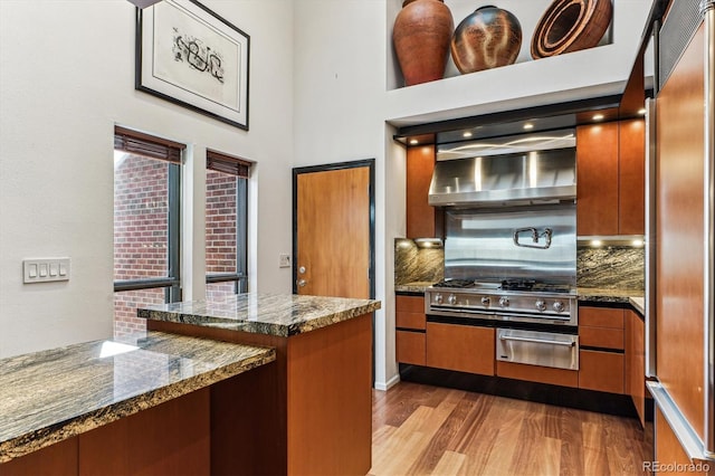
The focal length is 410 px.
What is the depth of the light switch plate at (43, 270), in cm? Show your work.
Edges: (22, 271), (70, 269)
Real span ≈ 24.8 cm
Apparent span = √((70 - 22)² + (271 - 269)²) = 48 px
Distance from the camera = focal length × real span / apparent span = 410 × 24.8 / 48 = 211.8 cm
